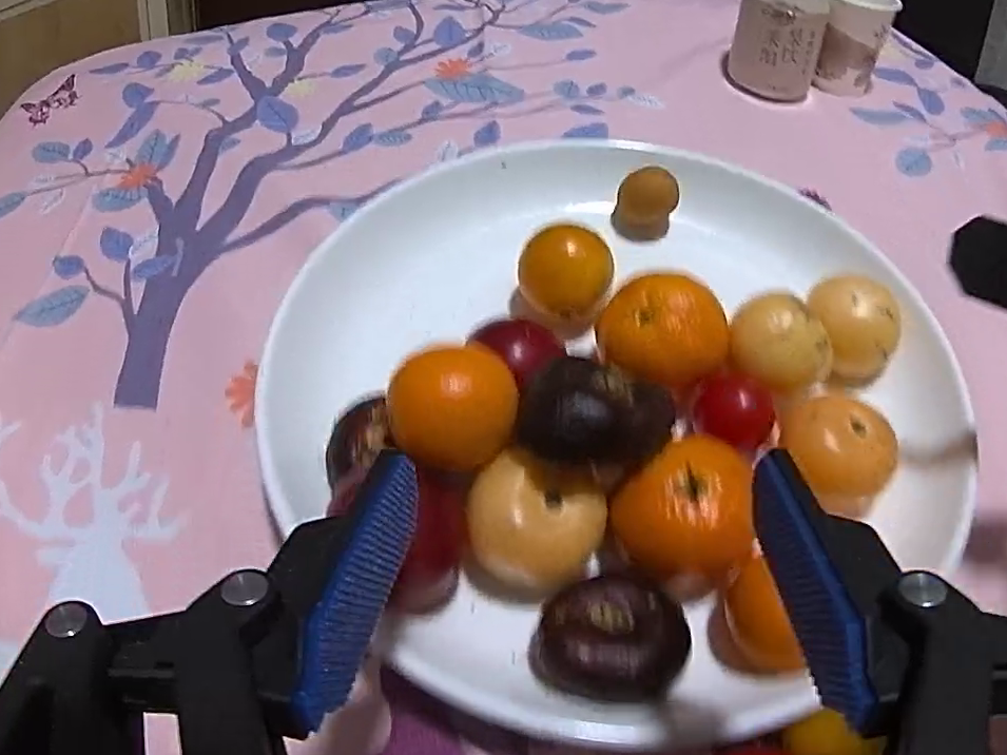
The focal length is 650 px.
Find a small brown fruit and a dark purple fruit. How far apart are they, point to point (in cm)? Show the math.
Small brown fruit: pixel (647, 199), depth ≈ 29.1 cm
Dark purple fruit: pixel (593, 413), depth ≈ 16.7 cm
Difference across the image ≈ 8.0 cm
Depth difference = 29.1 − 16.7 = 12.4 cm
Distance = √(difference across the image² + depth difference²) = √(8.0² + 12.4²) = 14.8 cm
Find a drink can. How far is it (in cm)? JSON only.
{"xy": [777, 46], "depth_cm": 41.6}
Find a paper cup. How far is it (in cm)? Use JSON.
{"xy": [856, 28], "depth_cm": 42.5}
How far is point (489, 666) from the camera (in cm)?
15.3
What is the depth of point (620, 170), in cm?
30.9
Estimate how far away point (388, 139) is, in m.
0.367
